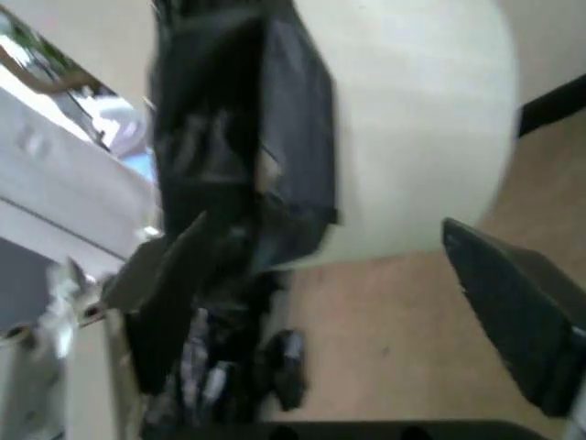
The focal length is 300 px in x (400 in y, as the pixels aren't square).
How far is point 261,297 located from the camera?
3.268 ft

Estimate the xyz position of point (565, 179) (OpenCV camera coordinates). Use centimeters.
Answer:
(46.5, -5.2, 49.4)

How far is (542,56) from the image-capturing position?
478 millimetres

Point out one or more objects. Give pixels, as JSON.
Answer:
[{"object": "bin", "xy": [412, 119]}, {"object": "bag", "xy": [238, 137]}]

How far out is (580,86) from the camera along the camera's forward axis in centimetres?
49.2

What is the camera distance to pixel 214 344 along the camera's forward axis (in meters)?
0.916

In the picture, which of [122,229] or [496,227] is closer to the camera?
[496,227]

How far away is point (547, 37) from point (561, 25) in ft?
0.059

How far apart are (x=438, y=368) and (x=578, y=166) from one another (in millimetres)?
346

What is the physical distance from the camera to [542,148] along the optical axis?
535 millimetres

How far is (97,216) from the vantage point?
1.213 metres

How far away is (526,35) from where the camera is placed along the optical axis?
46.2cm

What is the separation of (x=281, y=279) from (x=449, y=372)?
59.3 centimetres

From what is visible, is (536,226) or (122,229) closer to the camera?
(536,226)

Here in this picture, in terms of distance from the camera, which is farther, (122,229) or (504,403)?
(122,229)

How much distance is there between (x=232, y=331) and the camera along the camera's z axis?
0.941m

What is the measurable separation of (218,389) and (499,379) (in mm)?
672

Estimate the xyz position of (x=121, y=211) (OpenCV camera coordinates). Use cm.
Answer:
(-72.2, -3.0, 126.8)
